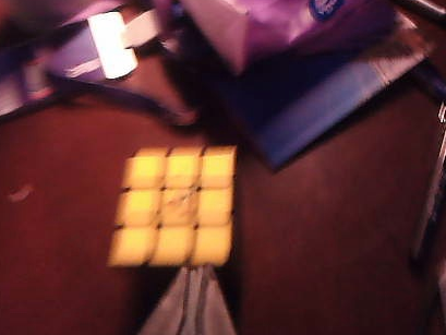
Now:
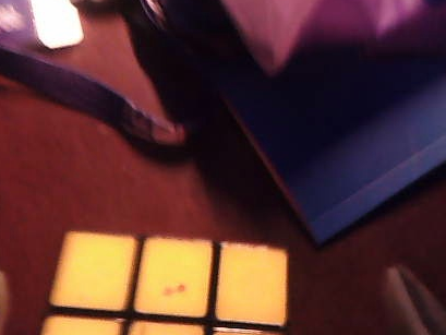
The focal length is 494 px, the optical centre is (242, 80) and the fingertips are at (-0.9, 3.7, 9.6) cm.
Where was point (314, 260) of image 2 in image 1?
[271, 179]
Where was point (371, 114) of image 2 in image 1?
[302, 91]
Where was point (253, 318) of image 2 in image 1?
[216, 183]
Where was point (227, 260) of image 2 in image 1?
[205, 161]
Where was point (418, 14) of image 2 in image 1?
[313, 28]
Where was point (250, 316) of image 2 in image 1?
[215, 183]
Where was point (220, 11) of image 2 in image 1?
[206, 44]
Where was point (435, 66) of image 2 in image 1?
[341, 57]
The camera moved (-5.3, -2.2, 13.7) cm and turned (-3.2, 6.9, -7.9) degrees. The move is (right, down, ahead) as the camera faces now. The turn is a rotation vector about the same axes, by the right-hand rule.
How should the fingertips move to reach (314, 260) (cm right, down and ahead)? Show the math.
Match in image 1: (271, 179)
Lens distortion: small
Corrected for the turn = (271, 179) rotated by (3.2, -6.9, 7.9) degrees = (200, 150)
Parallax in x = 200 - 314 = -114 px
Pixels from centre = 200 - 242 = -42 px
Depth = (focal length * move right - pixels from centre * move ahead) / parallax = (494 * (-5.3) - (-42) * 13.7) / (-114) = (-2618.2 - (-575.4)) / (-114) = -2042.8 / (-114) = 17.9 cm
Right of the camera = (x - centre x) * depth / focal length = (314 - 242) * 17.9 / 494 = 2.6 cm
Down from the camera = (y - centre y) * depth / focal length = (260 - 80) * 17.9 / 494 = 6.5 cm
From the fingertips = (right, down, depth) - fingertips = (2.6, 6.5, 17.9) - (-0.9, 3.7, 9.6) = (3.5, 2.8, 8.3) cm
Between the fingers? no
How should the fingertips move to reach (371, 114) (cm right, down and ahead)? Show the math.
Match in image 1: (302, 91)
Lens distortion: small
Corrected for the turn = (302, 91) rotated by (3.2, -6.9, 7.9) degrees = (242, 67)
Parallax in x = 242 - 371 = -129 px
Pixels from centre = 242 - 242 = 0 px
Depth = (focal length * move right - pixels from centre * move ahead) / parallax = (494 * (-5.3) - 0 * 13.7) / (-129) = (-2618.2 - 0) / (-129) = -2618.2 / (-129) = 20.3 cm
Right of the camera = (x - centre x) * depth / focal length = (371 - 242) * 20.3 / 494 = 5.3 cm
Down from the camera = (y - centre y) * depth / focal length = (114 - 80) * 20.3 / 494 = 1.4 cm
From the fingertips = (right, down, depth) - fingertips = (5.3, 1.4, 20.3) - (-0.9, 3.7, 9.6) = (6.2, -2.3, 10.7) cm
Between the fingers? no
